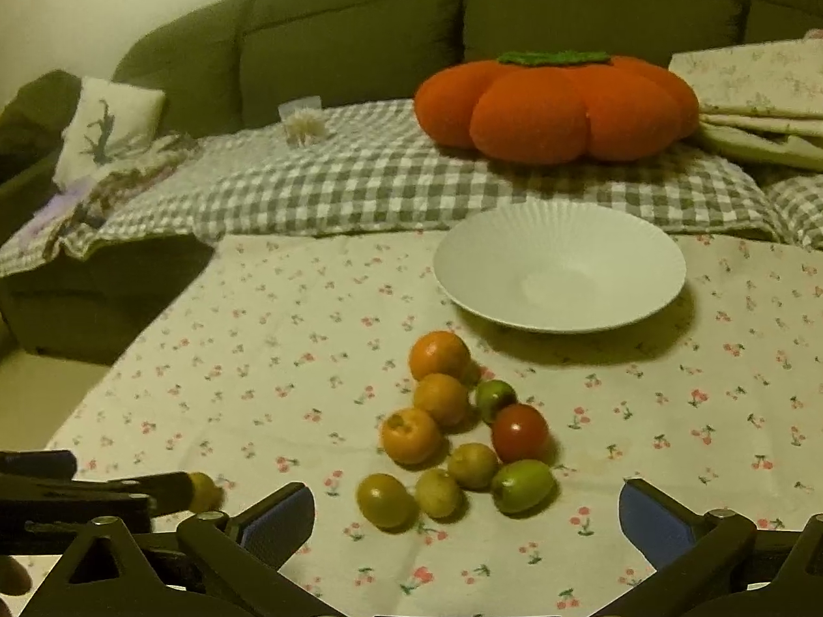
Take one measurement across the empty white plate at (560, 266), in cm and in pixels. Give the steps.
True size ≈ 20.6 cm
Opposite edges: (432, 264), (686, 270)
Size in pixels = √((686 - 432)² + (270 - 264)²) = 254 px
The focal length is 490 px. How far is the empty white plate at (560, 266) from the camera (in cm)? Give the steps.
Distance = focal length · true size / size in pixels = 490 · 20.6 / 254 = 39.7 cm
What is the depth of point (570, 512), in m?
0.253
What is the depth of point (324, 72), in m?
0.907
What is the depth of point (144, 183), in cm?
77.0
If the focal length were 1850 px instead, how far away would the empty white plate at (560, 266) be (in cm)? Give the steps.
Distance = focal length · true size / size in pixels = 1850 · 20.6 / 254 = 150.0 cm
